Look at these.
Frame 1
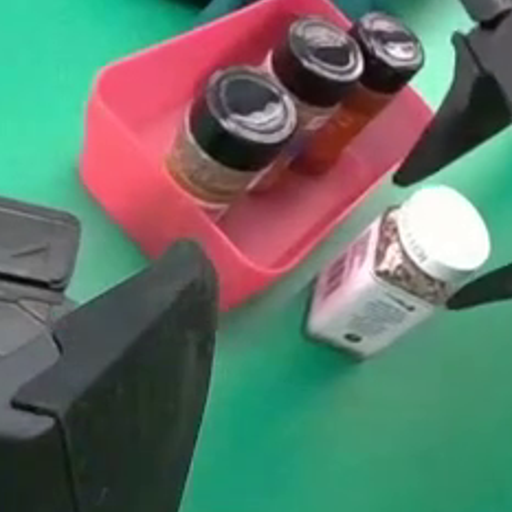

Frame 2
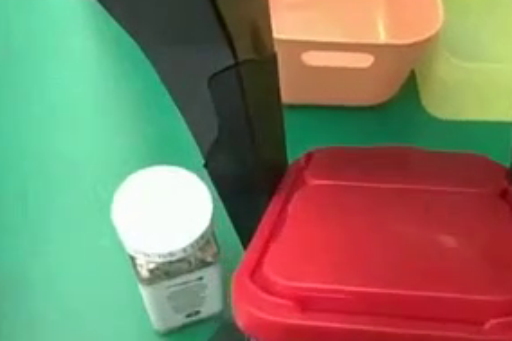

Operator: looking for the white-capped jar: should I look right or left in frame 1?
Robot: right
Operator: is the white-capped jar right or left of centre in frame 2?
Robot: left
